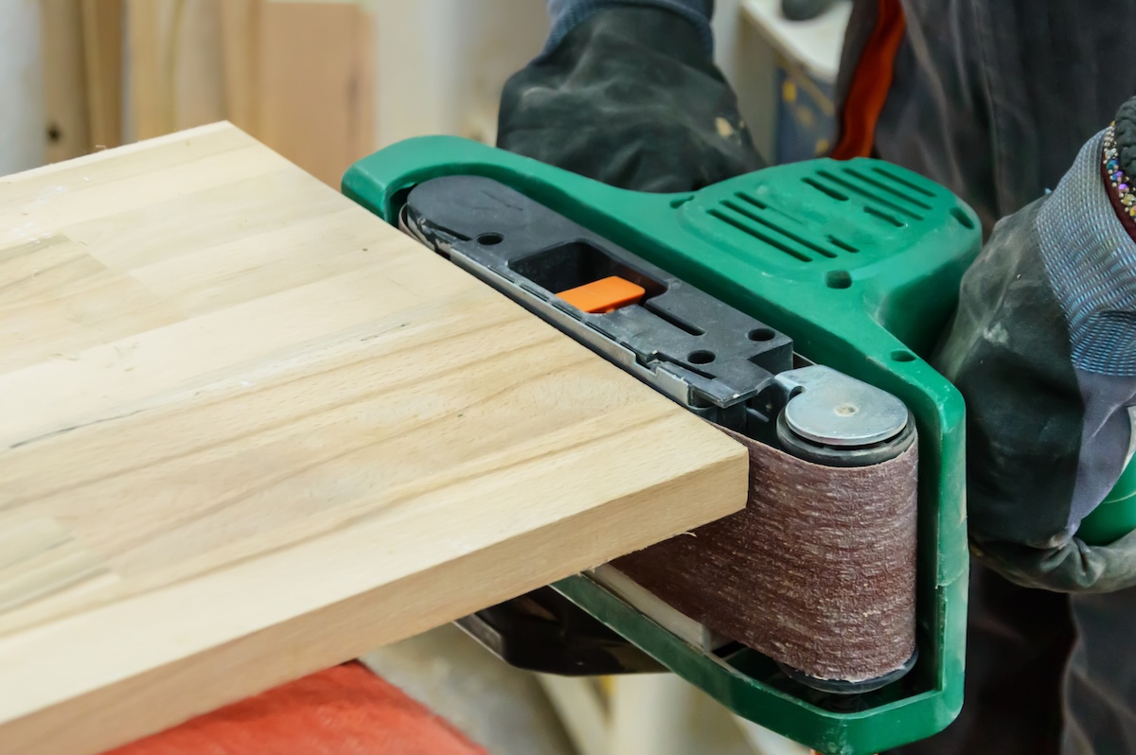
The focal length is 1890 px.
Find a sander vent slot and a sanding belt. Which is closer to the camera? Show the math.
Sander vent slot: at (777, 232), depth ≈ 76.1 cm
Sanding belt: at (799, 562), depth ≈ 64.0 cm
Compare the depths: 64.0 < 76.1
Closer to the camera: sanding belt
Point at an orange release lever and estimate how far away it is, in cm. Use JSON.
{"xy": [603, 294], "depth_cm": 70.3}
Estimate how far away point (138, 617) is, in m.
0.535
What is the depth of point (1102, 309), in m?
0.643
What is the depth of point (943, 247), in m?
0.763
